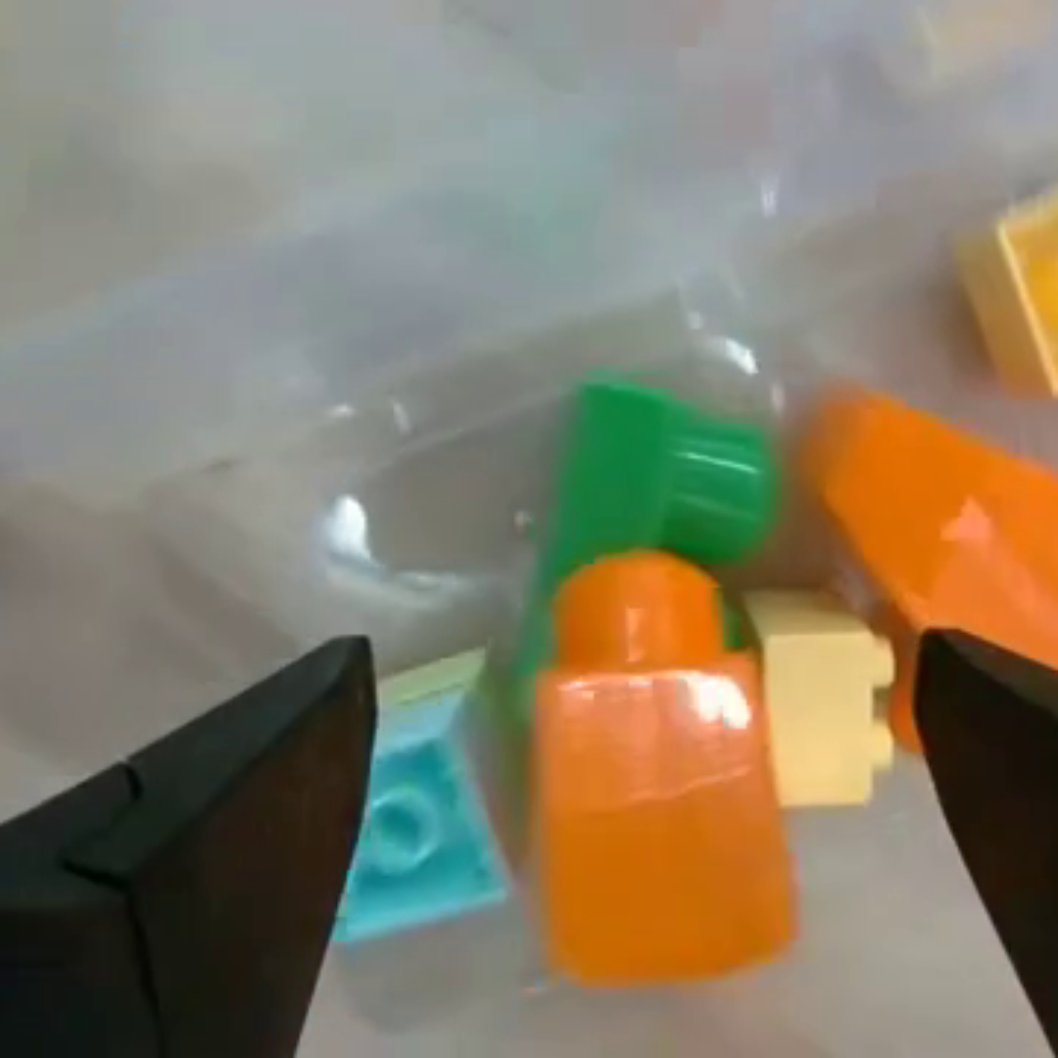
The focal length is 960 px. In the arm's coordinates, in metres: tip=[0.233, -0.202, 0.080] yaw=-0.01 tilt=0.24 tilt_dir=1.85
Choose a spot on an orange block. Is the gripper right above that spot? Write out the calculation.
Orange block: pixel (653, 771)
Spot straight below the gripper: (661, 611)
Offset right in the image ≈ -0.001 m
Offset up in the image ≈ -0.023 m
Image right, in the arm's axes = (cos(yaw), sin(yaw)) = (cos(-0.01), sin(-0.01)) = (1.000, -0.010)
Image up, in the arm's axes = (-sin(yaw), cos(yaw)) = (0.010, 1.000)
Move = offset right × image right + offset up × image up = -0.001 × (1.000, -0.010) + (-0.023) × (0.010, 1.000) = (-0.001, -0.023) m
Target = tip + move = (0.233, -0.202) + (-0.001, -0.023) = (0.232, -0.225) m
Length of the move = √((-0.001)² + (-0.023)²) = 0.023 m
Lined up (within 0.02 m)? 0.023 ≥ 0.02, so no
